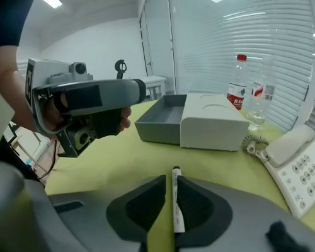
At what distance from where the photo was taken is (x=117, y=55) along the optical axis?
2.37 meters

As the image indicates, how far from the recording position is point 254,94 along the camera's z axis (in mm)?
194

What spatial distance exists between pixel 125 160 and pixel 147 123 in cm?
10.4

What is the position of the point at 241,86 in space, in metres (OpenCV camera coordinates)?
(0.274, -0.135, 0.232)

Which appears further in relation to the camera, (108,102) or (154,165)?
(154,165)

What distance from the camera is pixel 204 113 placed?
177 mm

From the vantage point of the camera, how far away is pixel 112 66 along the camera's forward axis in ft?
8.22

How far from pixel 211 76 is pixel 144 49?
2608 millimetres

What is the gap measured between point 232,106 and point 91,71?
137.12 inches

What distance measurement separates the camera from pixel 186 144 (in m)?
0.21

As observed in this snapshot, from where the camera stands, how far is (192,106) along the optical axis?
0.710 ft

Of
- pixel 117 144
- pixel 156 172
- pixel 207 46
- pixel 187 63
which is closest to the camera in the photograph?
pixel 156 172

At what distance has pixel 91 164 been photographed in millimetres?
224

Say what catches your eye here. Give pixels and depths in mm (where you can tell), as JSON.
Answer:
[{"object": "phone", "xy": [300, 164]}, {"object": "white case", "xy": [215, 128], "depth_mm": 164}, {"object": "white pen", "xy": [176, 211]}, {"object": "yellow-green table", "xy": [118, 157], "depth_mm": 233}, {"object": "open grey box", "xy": [159, 123], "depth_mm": 210}]

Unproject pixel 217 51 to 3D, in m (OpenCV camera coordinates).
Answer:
(0.354, -0.473, 0.436)

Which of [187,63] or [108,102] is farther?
[187,63]

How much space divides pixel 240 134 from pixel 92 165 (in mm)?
357

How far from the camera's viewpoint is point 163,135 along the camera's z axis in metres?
0.23
